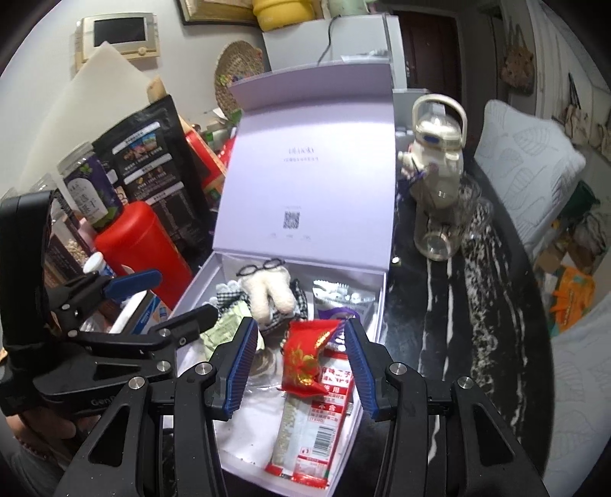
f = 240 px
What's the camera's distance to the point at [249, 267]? 9.5 in
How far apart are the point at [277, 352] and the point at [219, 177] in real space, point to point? 9.8 in
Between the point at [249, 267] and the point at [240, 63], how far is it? 21.7 in
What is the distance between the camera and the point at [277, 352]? 9.6 in
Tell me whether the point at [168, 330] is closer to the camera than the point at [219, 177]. yep
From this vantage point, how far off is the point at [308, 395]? 6.4 in
